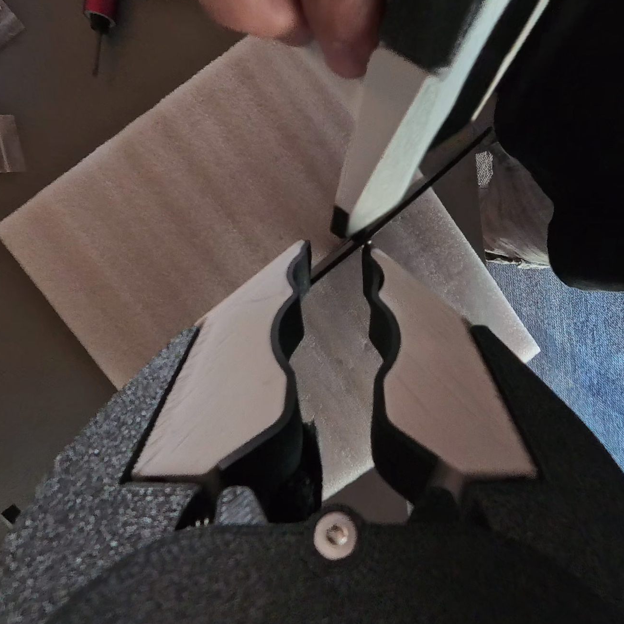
> What's the z-distance of the plate located at (334, 264) from the camera? No need to be exact. Spell it out.
Two hundred fifty-eight millimetres
> How far is the foam sheet located at (180, 199) from me, looking through this camera? No need to be exact. Spell it out.
Two hundred eighty-six millimetres
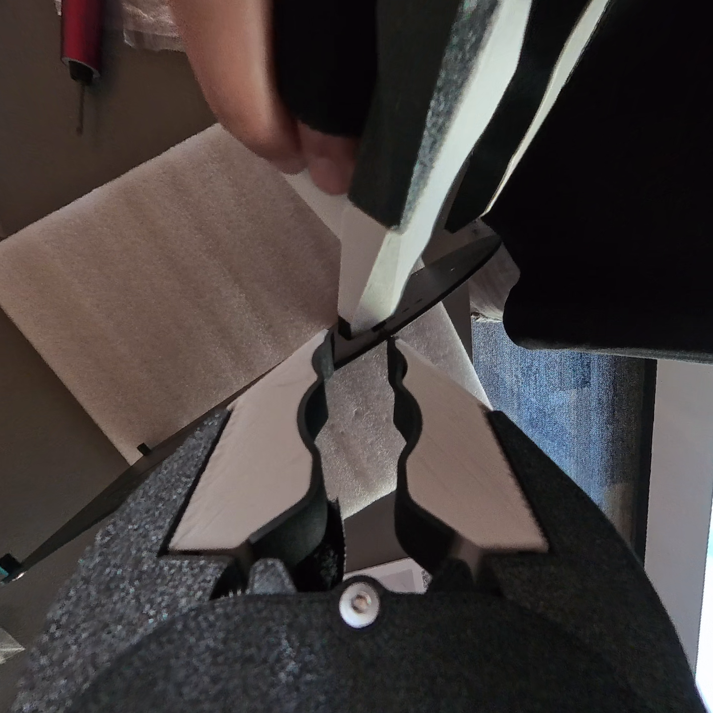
> What's the z-distance of the brown table located at (21, 430) from the camera? No need to be exact. Spell it out.
Two hundred seventy-four millimetres
> How far is the white foam sheet located at (146, 278) from me, looking through this camera? No need to be exact. Spell it out.
Two hundred sixty-six millimetres
